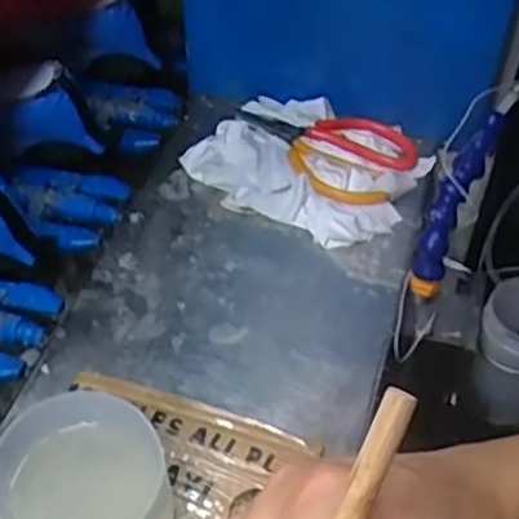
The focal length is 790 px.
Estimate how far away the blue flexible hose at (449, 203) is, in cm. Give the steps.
Edge pixels: (493, 112), (420, 295)
True size ~ 14.8 cm
Size in pixels = sqrt((493 - 420)**2 + (295 - 112)**2) = 197 px
Depth = focal length * true size / size in pixels = 790 * 14.8 / 197 = 59.4 cm
